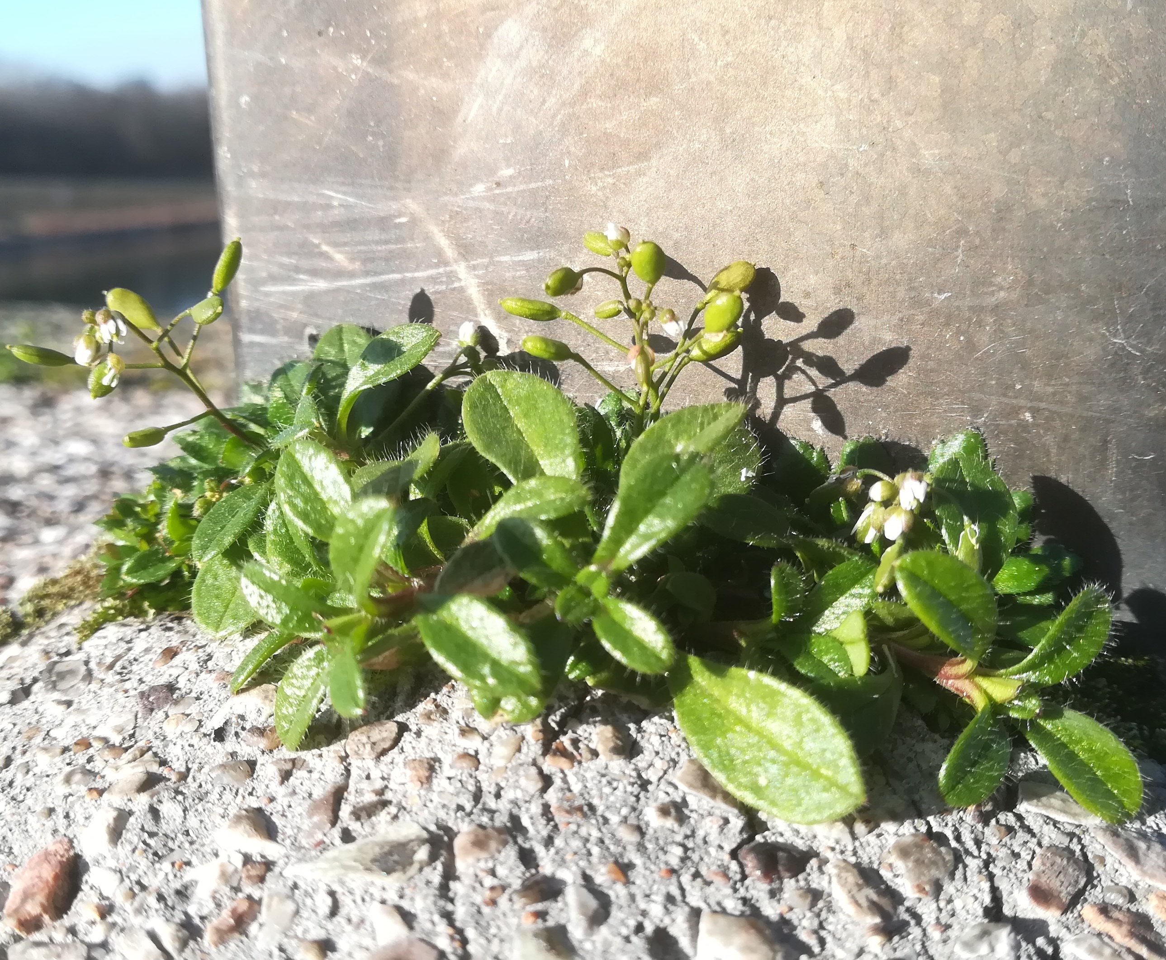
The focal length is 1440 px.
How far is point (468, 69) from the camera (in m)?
0.16
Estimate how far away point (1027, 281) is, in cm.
14.1
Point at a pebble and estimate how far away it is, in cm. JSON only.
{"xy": [372, 856], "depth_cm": 11.4}
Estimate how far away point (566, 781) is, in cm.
11.9
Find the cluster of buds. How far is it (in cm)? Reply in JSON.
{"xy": [892, 507], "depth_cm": 12.9}
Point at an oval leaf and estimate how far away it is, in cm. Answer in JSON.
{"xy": [767, 742], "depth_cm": 11.6}
